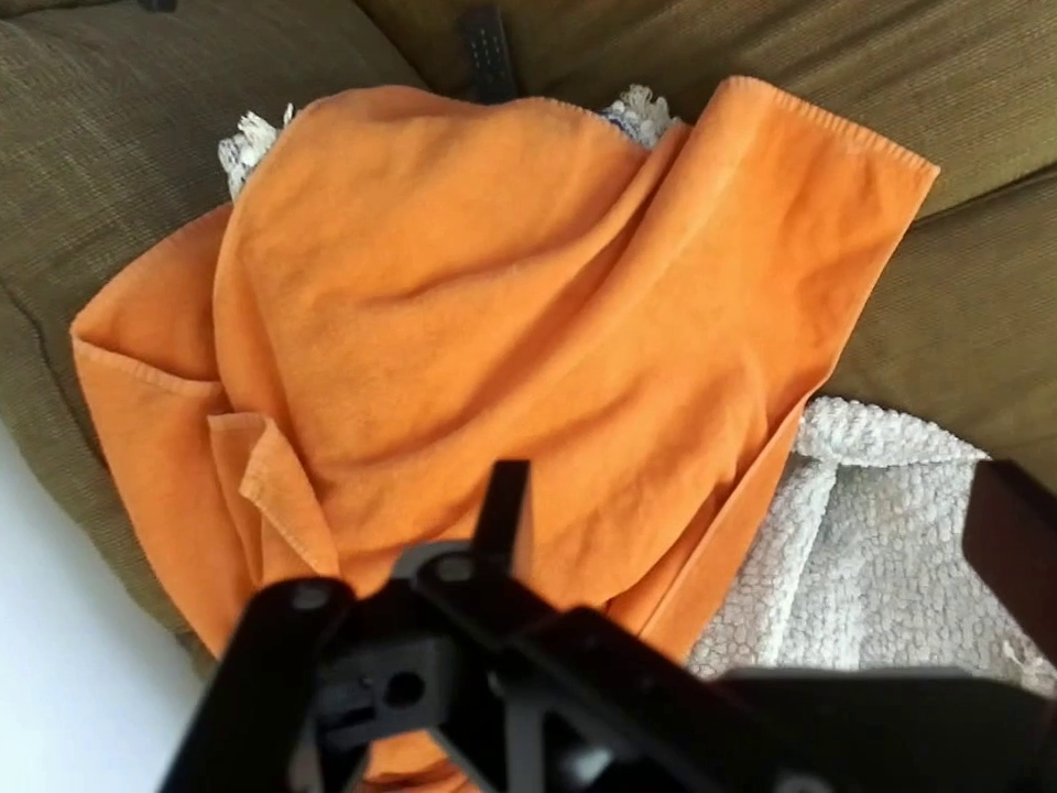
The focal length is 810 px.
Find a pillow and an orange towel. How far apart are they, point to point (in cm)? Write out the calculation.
Pillow: at (248, 151), depth ≈ 60.3 cm
Orange towel: at (508, 288), depth ≈ 62.2 cm
Difference in the image plane ≈ 21.6 cm
Depth difference = 62.2 − 60.3 = 1.9 cm
Total distance = √(difference in the image plane² + depth difference²) = √(21.6² + 1.9²) = 21.7 cm
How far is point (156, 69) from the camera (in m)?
0.689
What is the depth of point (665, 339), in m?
0.709
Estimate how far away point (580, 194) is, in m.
0.677
